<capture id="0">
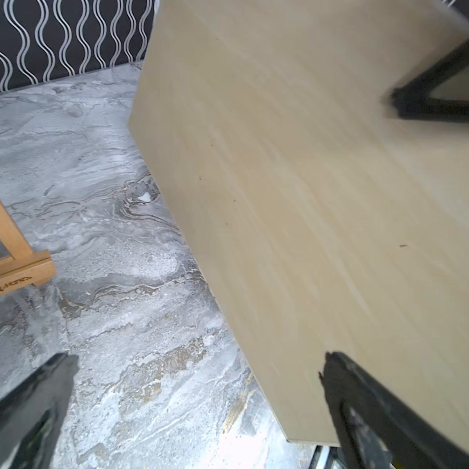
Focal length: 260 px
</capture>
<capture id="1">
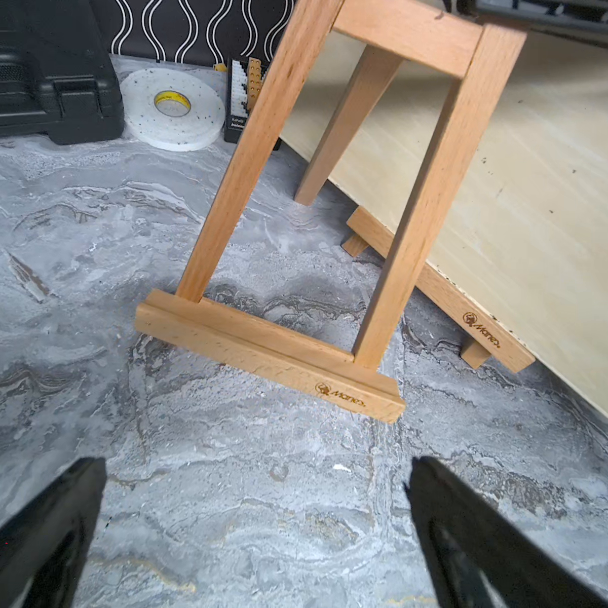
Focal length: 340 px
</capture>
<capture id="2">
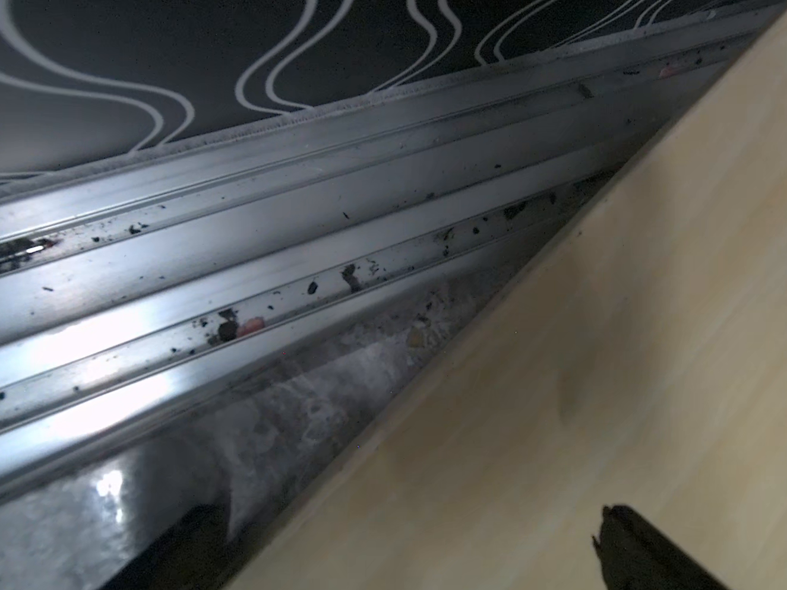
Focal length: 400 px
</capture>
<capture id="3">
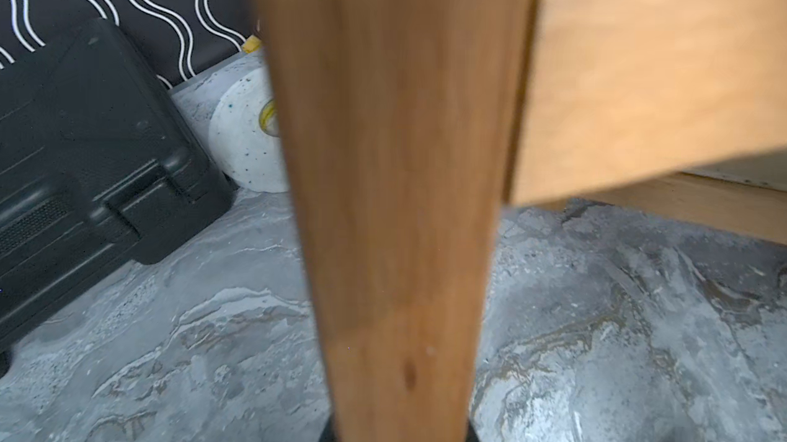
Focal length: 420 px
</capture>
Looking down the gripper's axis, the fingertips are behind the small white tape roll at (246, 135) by 23.9 cm.
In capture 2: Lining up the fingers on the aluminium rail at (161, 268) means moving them 7.7 cm to the left and 4.3 cm up.
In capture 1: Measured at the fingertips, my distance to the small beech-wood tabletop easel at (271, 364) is 13.6 cm.
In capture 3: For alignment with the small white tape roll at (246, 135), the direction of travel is left.
